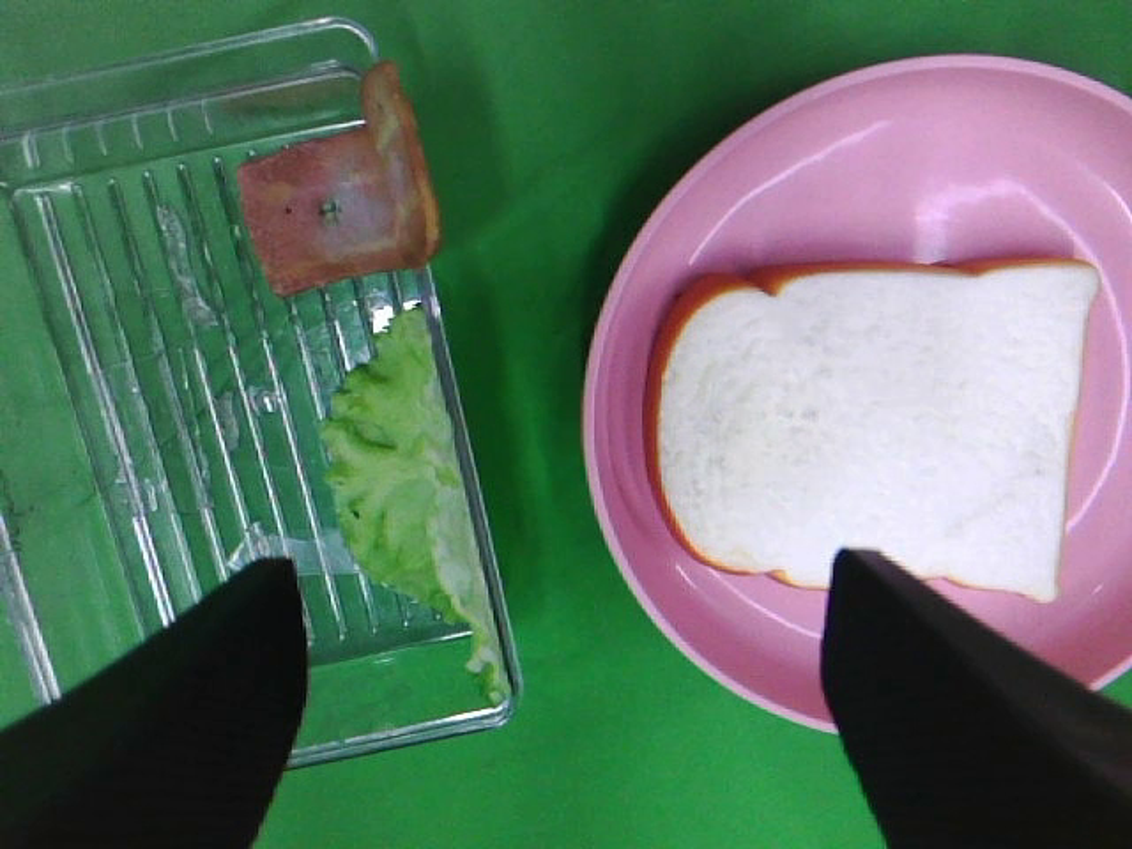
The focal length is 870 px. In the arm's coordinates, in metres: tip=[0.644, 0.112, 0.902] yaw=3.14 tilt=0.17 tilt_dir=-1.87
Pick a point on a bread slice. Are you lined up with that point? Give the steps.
Bread slice: at (887, 407)
Going straight down, the gripper lands at: (527, 379)
Error right in the image ~ 0.107 m
Error up in the image ~ -0.002 m
Image right, in the arm's axes = (cos(yaw), sin(yaw)) = (cos(3.14), sin(3.14)) = (-1.000, 0.002)
Image up, in the arm's axes = (-sin(yaw), cos(yaw)) = (-0.002, -1.000)
Move = error right * image right + error up * image up = 0.107 * (-1.000, 0.002) + (-0.002) * (-0.002, -1.000) = (-0.107, 0.002) m
Goal = tip + move = (0.644, 0.112) + (-0.107, 0.002) = (0.537, 0.114) m
Length of the move = sqrt((-0.107)**2 + 0.002**2) = 0.107 m
Lined up (within 0.02 m)? 0.107 >= 0.02, so no
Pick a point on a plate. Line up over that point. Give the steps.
Plate: at (938, 158)
Going straight down, the gripper lands at: (527, 379)
Error right in the image ~ 0.124 m
Error up in the image ~ 0.072 m
Image right, in the arm's axes = (cos(yaw), sin(yaw)) = (cos(3.14), sin(3.14)) = (-1.000, 0.002)
Image up, in the arm's axes = (-sin(yaw), cos(yaw)) = (-0.002, -1.000)
Move = error right * image right + error up * image up = 0.124 * (-1.000, 0.002) + 0.072 * (-0.002, -1.000) = (-0.124, -0.072) m
Goal = tip + move = (0.644, 0.112) + (-0.124, -0.072) = (0.520, 0.040) m
Length of the move = sqrt((-0.124)**2 + (-0.072)**2) = 0.143 m
Lined up before moving (within 0.02 m)? 0.143 >= 0.02, so no
